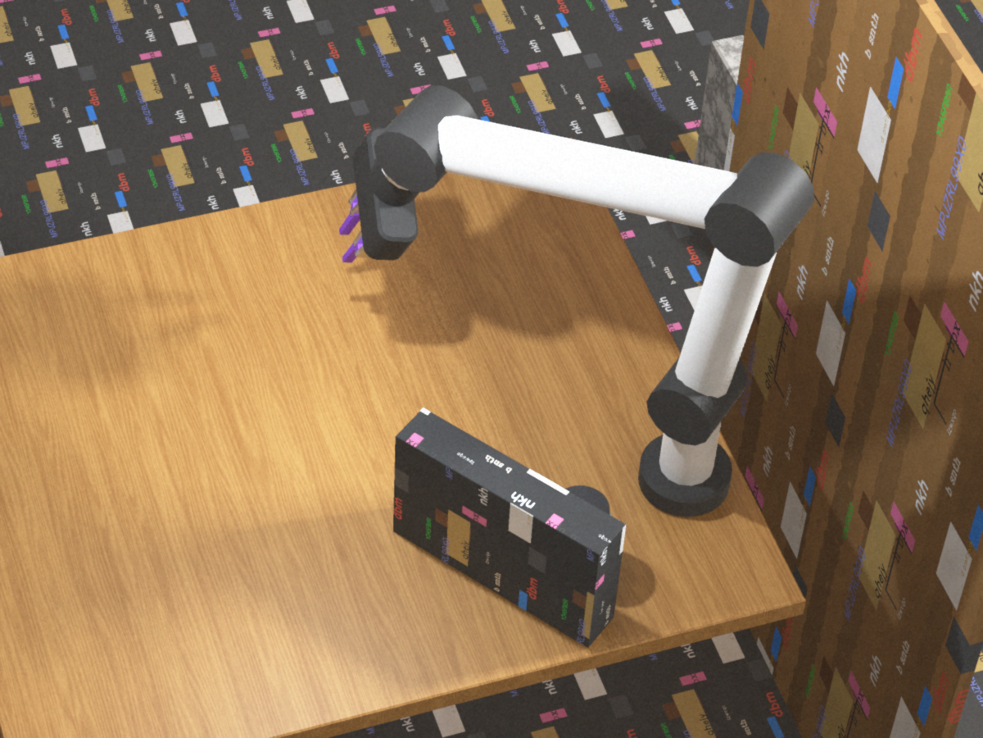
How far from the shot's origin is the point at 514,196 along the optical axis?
11.629 feet

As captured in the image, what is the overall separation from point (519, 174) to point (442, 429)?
311mm

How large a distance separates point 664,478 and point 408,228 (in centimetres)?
43.1

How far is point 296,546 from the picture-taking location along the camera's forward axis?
10.333 feet

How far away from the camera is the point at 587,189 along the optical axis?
9.570 ft

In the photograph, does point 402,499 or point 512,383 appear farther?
point 512,383

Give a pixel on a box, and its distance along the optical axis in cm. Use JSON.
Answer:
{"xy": [507, 526], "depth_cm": 301.2}

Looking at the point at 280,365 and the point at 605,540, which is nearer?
the point at 605,540

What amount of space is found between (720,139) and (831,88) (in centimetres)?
128.1

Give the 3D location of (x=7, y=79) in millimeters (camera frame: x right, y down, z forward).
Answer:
(-886, -530, 4875)

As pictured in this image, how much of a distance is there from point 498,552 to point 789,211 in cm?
54.1

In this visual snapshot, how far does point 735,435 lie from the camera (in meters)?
4.00

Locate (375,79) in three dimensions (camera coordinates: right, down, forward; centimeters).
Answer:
(-21.4, -53.3, 491.5)

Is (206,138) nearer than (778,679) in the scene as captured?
No

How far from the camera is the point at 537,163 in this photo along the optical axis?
2940mm

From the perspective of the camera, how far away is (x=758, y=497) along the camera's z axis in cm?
396.0

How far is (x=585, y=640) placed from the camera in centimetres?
306.4

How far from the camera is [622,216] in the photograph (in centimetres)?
471.3
